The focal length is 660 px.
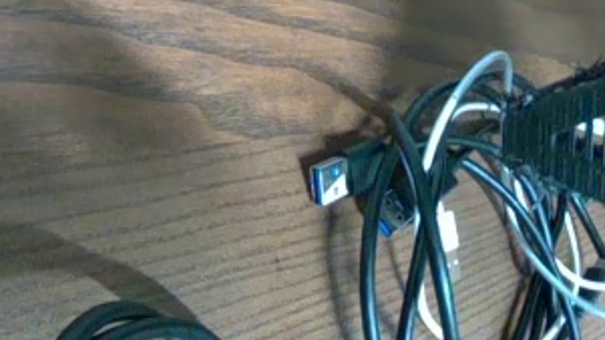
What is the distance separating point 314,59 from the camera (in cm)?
21.3

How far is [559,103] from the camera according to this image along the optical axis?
177mm

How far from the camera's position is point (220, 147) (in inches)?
7.13

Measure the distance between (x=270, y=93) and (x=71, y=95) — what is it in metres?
0.06

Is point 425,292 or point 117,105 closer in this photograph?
point 117,105

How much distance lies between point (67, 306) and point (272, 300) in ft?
0.19

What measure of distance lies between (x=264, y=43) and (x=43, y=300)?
0.10m

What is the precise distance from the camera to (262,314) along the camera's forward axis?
0.18 meters

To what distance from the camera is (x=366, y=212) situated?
205 millimetres

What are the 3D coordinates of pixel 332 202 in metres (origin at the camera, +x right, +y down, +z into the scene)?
(0.010, 0.010, 0.206)

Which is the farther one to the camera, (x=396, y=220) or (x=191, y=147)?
(x=396, y=220)

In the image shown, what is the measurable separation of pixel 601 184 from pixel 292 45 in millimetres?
100

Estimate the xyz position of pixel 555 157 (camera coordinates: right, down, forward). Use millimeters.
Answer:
(70, -3, 179)

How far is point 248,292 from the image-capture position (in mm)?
178

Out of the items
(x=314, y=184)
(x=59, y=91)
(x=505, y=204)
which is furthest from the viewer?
(x=505, y=204)

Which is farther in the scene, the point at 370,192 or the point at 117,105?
the point at 370,192

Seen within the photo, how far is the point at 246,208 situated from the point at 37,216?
0.190 ft

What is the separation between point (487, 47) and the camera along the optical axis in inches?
11.42

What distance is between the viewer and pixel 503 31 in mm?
302

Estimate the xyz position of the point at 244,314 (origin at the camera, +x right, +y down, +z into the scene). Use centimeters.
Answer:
(-1.6, 4.0, 17.6)

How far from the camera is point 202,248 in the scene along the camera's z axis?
0.17 m

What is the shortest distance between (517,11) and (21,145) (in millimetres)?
246

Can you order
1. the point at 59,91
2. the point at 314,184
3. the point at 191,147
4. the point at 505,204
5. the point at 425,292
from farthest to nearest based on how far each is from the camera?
the point at 505,204 → the point at 425,292 → the point at 314,184 → the point at 191,147 → the point at 59,91
